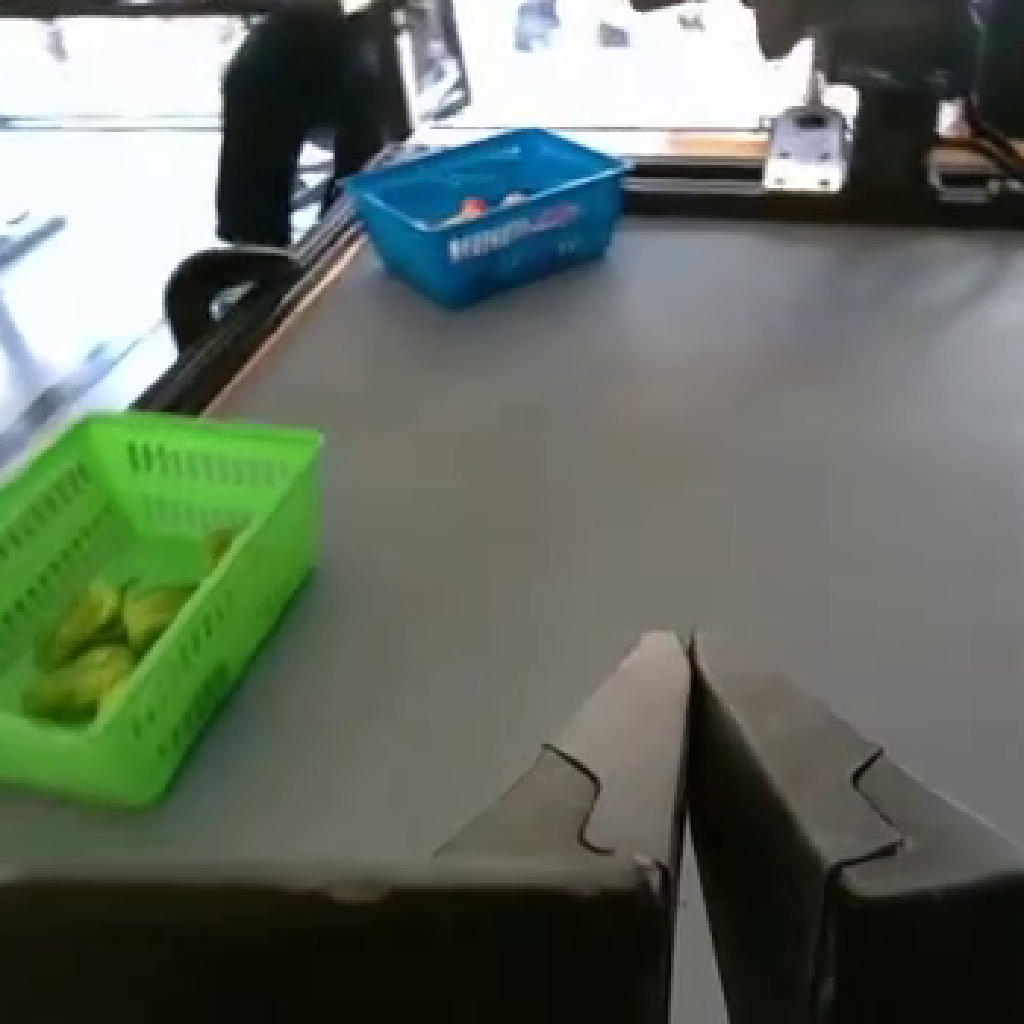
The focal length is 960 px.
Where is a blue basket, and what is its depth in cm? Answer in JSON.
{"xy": [460, 257], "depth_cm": 55.5}
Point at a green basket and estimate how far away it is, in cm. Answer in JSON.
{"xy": [139, 481], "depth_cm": 40.5}
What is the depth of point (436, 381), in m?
0.513
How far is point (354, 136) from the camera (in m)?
2.232
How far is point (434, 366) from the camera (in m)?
0.528
